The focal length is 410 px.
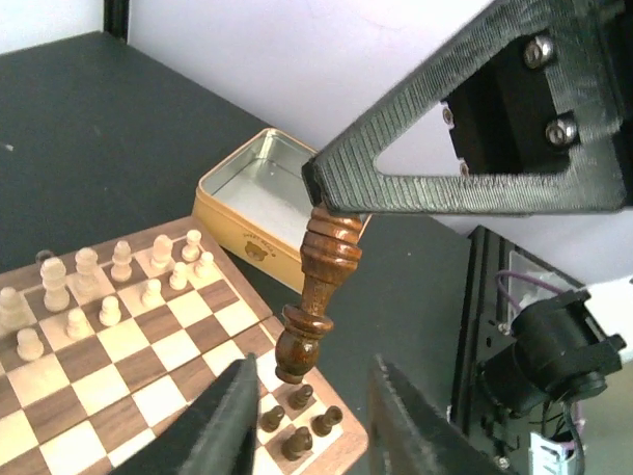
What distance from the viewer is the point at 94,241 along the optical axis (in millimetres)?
404

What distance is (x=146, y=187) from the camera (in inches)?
18.88

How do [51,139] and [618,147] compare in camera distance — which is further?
[51,139]

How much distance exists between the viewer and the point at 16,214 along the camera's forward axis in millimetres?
392

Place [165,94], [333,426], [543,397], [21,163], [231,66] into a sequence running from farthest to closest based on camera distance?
[231,66] → [165,94] → [21,163] → [543,397] → [333,426]

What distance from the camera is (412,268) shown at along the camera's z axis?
0.560 metres

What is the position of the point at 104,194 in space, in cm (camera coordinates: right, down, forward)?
(-23.6, -4.7, 44.9)

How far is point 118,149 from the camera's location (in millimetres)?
506

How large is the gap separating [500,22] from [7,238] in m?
0.433

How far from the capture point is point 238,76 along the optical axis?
706 millimetres

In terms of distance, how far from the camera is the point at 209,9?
2.162 feet

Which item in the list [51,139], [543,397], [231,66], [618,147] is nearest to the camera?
[618,147]

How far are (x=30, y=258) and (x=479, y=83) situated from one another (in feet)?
1.312

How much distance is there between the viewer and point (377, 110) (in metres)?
0.105

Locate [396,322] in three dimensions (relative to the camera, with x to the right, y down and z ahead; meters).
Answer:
(0.095, 0.101, 0.483)

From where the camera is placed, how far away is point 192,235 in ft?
1.258

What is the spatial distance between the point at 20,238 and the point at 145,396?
0.205 metres

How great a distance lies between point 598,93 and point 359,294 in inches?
15.86

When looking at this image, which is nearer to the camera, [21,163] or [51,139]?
[21,163]

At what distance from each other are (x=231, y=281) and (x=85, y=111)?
32.9 centimetres

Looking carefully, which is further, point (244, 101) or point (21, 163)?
point (244, 101)

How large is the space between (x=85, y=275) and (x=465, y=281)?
0.478 metres

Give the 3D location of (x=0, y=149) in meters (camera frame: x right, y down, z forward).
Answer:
(-0.346, -0.096, 0.438)
